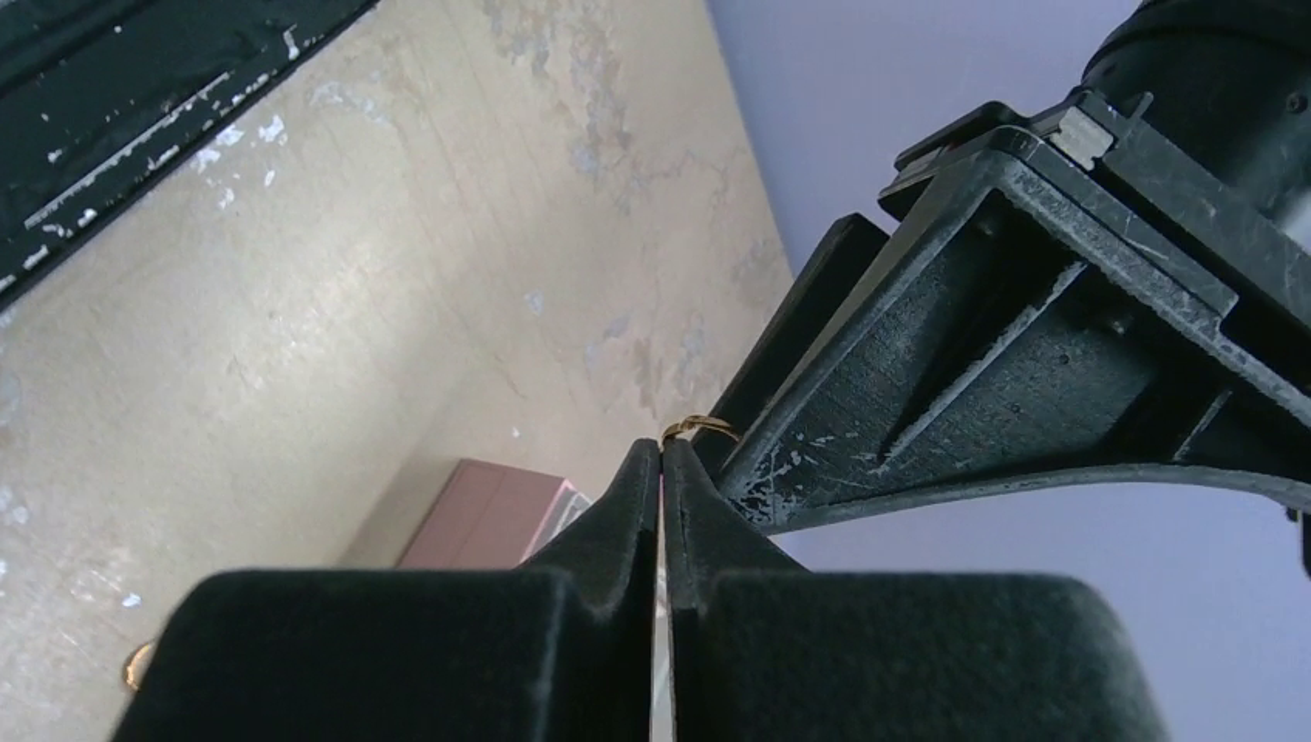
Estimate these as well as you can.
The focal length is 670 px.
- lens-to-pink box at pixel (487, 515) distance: 0.355 metres.
